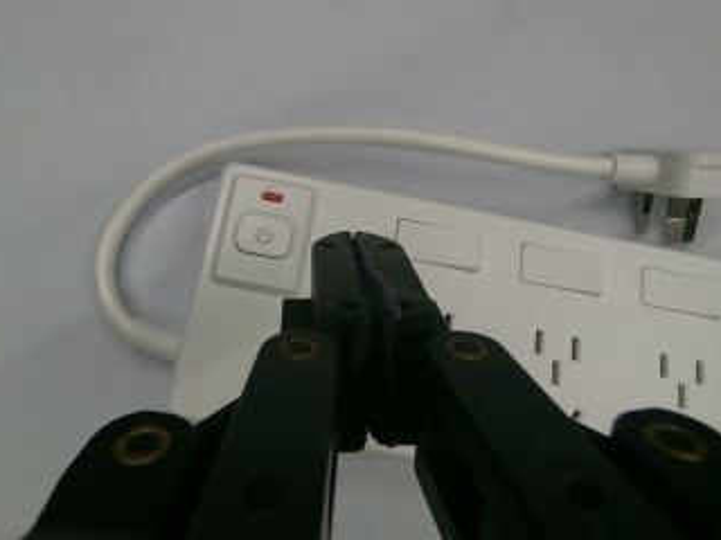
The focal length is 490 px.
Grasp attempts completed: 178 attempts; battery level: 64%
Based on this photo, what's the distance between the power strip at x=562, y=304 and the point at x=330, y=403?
Just about 5.0 inches.

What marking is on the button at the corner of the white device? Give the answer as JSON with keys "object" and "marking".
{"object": "button", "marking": "power symbol, a broken circle with a short vertical line"}

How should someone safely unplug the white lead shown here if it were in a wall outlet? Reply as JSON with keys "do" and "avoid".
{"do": "grip the plug body and pull it straight out", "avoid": "yanking on the cord or touching the metal prongs"}

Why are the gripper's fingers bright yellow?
They aren't yellow; the gripper's fingers are black.

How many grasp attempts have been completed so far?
178 grasp attempts have been completed.

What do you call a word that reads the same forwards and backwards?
A palindrome

